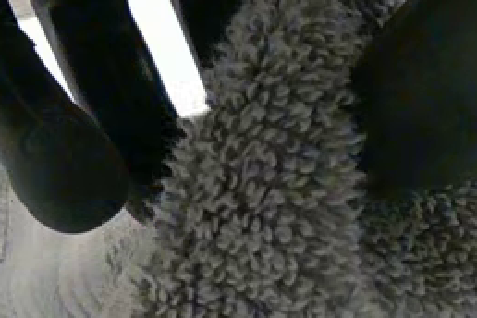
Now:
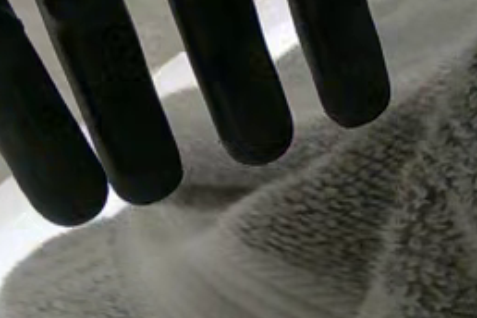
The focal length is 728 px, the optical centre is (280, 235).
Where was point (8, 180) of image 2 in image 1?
out of view
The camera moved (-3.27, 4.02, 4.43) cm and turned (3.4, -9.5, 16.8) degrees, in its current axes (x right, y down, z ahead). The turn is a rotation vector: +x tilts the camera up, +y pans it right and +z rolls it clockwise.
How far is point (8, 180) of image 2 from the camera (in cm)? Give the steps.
Same point in image 1: out of view, so can't triangulate
Depth by eye ≈ 66.2 cm
